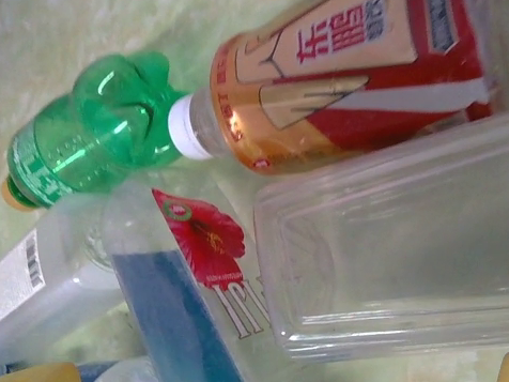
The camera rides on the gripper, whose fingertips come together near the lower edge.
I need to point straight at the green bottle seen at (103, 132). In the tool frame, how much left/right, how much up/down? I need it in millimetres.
Move 88 mm left and 25 mm up.
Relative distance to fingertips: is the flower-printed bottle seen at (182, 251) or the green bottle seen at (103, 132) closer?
My pick is the flower-printed bottle.
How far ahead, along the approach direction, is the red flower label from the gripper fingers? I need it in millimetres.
Looks like 87 mm.
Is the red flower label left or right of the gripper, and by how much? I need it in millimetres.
Around 32 mm left.
